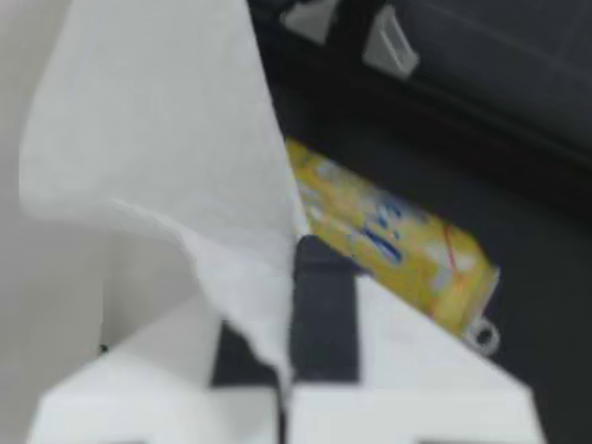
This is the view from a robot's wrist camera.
Input: please estimate depth for point (x=352, y=182)
No need to be exact.
Output: 15 in
Input: Guess how far point (x=367, y=11) is from the lens. No need to be exact.
Output: 20 in
Input: Along the viewing direction, how far away is point (x=552, y=287)? No need to be exact.
Output: 18 in
Input: What is the Euclidean distance between point (x=433, y=124) and point (x=367, y=11)? No need to be exact.
Output: 3 in
Input: At what distance from the camera does point (x=567, y=66) appear? No need to be exact.
Output: 19 in
Input: Find the distance between point (x=433, y=124) and the camera. No need to be exact.
Output: 20 in
Input: Estimate the distance from the camera to point (x=538, y=211). No need to be exact.
Output: 19 in
